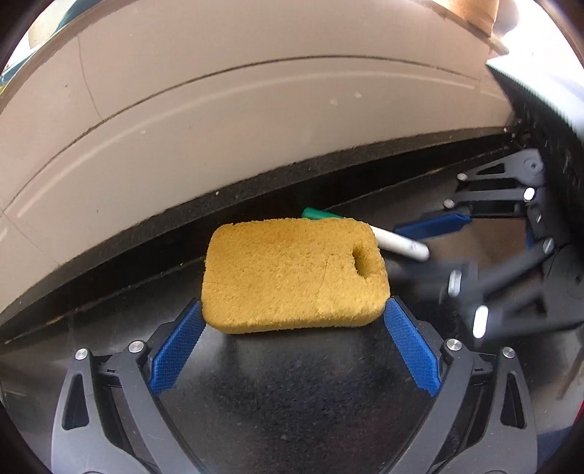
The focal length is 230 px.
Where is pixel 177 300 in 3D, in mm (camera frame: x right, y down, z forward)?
(-85, 46, 145)

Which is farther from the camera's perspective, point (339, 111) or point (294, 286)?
point (339, 111)

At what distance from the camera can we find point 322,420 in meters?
0.101

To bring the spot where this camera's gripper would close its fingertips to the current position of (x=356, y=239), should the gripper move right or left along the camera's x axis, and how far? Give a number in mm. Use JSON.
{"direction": "right", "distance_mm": 38}

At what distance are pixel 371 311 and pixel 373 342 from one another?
3.5cm

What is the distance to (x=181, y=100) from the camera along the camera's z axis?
0.090 m

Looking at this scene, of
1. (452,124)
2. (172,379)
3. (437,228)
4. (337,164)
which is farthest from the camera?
(452,124)

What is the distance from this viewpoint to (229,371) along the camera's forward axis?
11.9cm

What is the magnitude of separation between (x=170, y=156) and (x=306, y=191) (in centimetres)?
9.9

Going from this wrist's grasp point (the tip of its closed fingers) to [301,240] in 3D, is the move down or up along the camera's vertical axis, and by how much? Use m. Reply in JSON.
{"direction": "up", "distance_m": 0.033}

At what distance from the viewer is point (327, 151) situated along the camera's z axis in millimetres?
165

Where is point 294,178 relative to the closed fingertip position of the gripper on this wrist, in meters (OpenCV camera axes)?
(0.001, -0.077, 0.026)

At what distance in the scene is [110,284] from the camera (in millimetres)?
139

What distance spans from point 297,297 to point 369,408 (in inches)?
3.48

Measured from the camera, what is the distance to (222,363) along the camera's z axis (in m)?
0.122

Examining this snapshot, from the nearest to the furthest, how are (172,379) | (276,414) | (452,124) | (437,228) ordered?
(172,379) → (276,414) → (437,228) → (452,124)

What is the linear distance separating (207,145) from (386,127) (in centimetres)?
14.7

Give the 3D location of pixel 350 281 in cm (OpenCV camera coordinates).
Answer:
(3.2, 2.4, 11.8)

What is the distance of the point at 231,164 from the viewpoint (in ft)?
0.454

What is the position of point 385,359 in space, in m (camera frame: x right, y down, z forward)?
(0.060, 0.079, 0.121)

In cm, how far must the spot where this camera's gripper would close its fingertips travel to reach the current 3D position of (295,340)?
3.1

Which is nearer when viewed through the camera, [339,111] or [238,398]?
[238,398]

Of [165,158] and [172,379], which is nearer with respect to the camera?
[172,379]

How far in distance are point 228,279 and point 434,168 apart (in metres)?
0.249

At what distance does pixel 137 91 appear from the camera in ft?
0.240

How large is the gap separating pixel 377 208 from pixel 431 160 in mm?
102

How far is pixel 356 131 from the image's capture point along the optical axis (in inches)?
6.28
